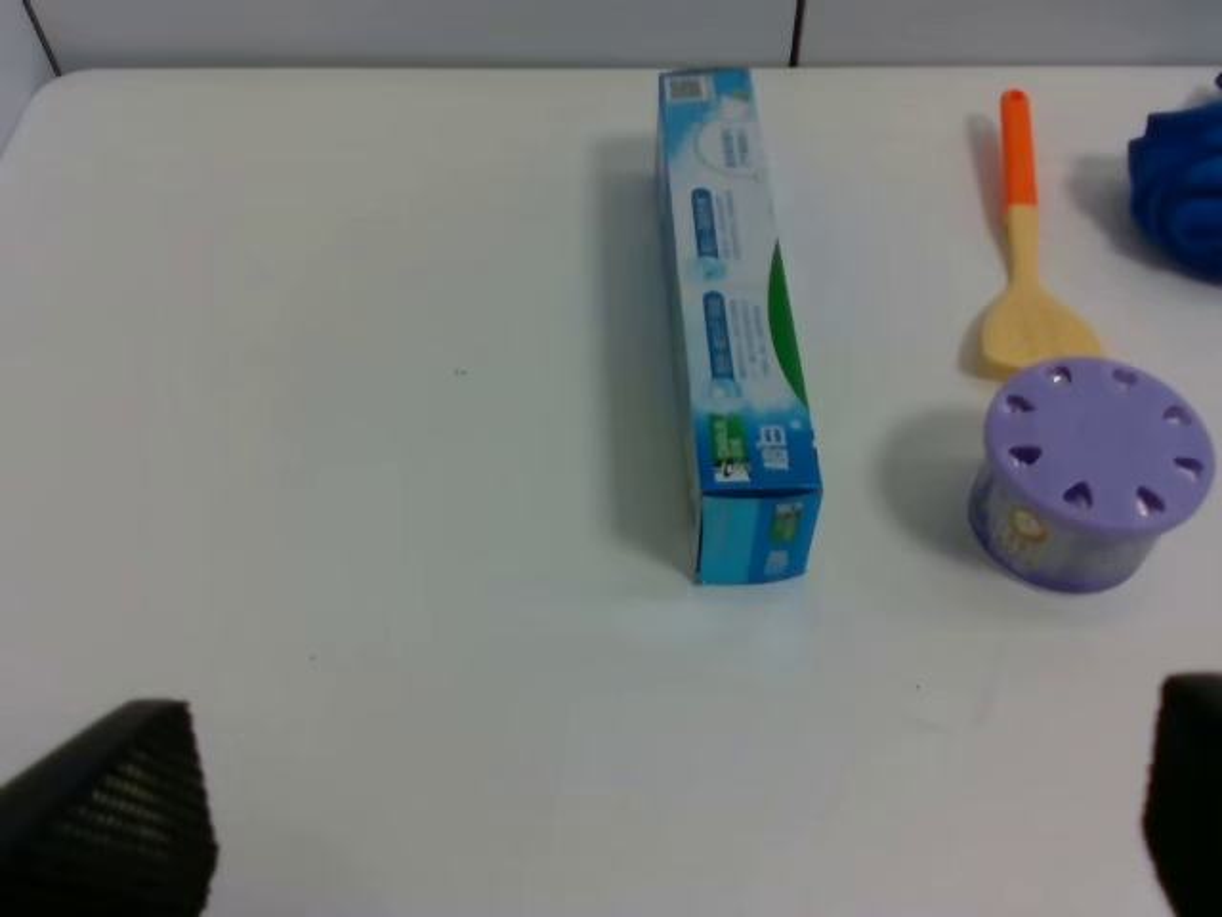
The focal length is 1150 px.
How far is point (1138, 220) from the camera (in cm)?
53.8
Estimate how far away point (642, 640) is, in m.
0.418
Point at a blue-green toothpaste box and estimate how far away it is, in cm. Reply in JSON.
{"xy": [736, 327], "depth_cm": 44.0}
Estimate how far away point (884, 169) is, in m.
0.579
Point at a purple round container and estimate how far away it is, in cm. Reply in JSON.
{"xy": [1089, 474], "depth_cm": 40.3}
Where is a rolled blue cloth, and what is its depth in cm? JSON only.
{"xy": [1180, 184], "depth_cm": 51.4}
